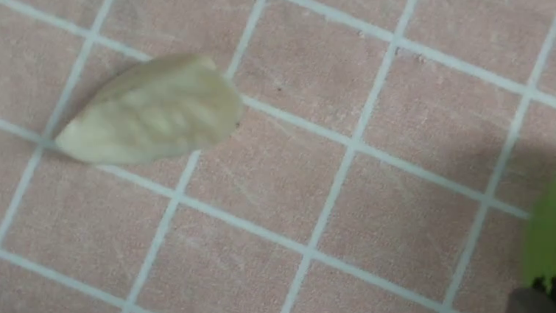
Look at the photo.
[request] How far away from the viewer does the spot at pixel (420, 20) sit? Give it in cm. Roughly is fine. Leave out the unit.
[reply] 23
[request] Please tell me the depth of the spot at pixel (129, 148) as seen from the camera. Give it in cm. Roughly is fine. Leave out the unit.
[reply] 22
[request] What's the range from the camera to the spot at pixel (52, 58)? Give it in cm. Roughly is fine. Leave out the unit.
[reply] 23
